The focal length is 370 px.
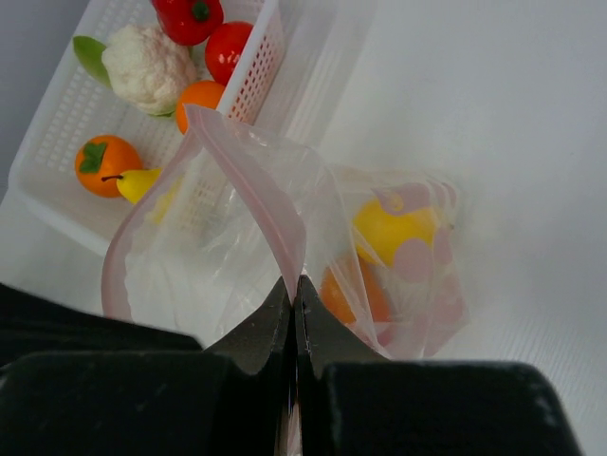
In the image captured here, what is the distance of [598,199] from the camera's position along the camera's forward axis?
12.60 inches

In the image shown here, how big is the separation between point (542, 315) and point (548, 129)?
0.172 metres

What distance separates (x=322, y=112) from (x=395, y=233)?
0.179 metres

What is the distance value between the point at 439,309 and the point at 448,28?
30.0 centimetres

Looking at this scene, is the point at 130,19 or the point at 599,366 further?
the point at 130,19

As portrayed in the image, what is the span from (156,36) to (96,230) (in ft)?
0.808

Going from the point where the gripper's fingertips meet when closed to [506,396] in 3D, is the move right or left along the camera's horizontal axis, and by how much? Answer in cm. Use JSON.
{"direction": "right", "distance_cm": 2.1}

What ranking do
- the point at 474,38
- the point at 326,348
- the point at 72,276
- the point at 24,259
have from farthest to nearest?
the point at 24,259, the point at 72,276, the point at 474,38, the point at 326,348

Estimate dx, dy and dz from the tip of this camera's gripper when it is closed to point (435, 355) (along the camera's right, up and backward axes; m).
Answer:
(0.126, -0.094, -0.191)

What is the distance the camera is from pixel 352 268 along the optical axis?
0.339 m

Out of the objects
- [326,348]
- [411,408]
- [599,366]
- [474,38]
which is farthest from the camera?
[474,38]

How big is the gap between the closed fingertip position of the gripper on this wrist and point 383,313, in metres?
0.214

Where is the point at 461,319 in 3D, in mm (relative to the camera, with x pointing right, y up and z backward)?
(145, -81, -339)

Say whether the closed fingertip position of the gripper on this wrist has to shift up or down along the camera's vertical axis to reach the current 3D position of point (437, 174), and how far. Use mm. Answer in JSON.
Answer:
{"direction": "up", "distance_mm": 77}

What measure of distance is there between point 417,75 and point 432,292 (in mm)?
232

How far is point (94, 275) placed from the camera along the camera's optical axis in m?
0.509

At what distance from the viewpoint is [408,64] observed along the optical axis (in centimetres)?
40.7

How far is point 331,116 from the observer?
428mm

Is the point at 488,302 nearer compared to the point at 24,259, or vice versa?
the point at 488,302

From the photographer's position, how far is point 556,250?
324 millimetres

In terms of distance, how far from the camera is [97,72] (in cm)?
45.6

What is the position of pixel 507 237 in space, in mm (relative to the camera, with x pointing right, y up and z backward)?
(188, -5, -339)

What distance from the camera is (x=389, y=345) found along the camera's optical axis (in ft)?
1.108

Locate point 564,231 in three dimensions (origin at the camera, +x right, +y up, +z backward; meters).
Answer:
(0.231, 0.000, -0.324)

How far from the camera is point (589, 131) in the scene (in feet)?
1.092

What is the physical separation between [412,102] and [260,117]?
0.597 feet

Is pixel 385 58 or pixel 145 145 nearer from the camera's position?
pixel 385 58
